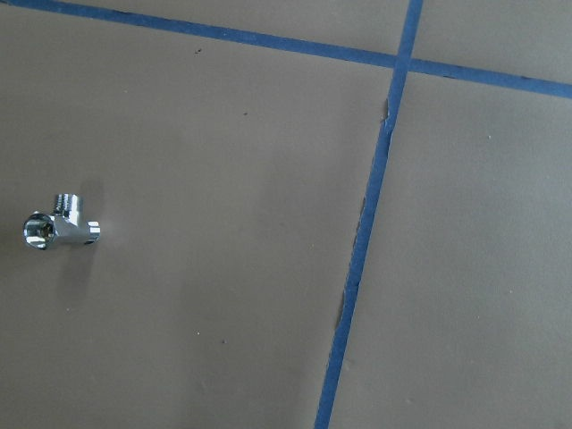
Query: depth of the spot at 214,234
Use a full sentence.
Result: Along the camera's viewing axis, the spot at 214,234 is 13 inches out.
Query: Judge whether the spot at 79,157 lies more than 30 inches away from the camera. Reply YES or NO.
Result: NO.
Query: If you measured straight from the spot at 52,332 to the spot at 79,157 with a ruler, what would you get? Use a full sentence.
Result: In the real scene, the spot at 52,332 and the spot at 79,157 are separated by 6 inches, point to point.
